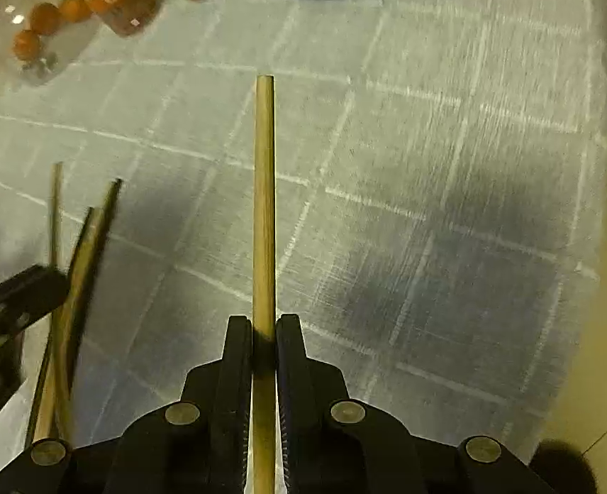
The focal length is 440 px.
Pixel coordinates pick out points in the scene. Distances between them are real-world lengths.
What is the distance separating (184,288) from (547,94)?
0.239 m

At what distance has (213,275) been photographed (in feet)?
0.803

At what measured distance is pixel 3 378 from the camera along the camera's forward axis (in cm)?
11.1

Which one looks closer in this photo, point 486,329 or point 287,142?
point 486,329

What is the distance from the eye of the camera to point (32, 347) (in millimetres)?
275

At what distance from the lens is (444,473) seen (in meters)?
0.070

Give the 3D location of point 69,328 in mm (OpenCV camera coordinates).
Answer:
(-156, 57, 262)

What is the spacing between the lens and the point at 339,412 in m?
0.081

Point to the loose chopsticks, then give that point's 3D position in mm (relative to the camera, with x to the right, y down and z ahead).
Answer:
(86, 258), at (-149, 9, 276)

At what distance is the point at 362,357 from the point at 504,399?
7.2 cm

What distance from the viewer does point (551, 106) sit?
207 millimetres

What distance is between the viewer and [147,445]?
6.9 cm

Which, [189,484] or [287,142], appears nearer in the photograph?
[189,484]

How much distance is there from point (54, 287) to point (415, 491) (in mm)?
173

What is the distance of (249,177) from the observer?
25.8 cm

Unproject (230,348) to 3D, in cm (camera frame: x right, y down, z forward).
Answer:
(-1.8, 2.5, 10.3)

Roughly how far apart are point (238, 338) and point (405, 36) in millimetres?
228

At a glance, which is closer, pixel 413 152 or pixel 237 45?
pixel 413 152
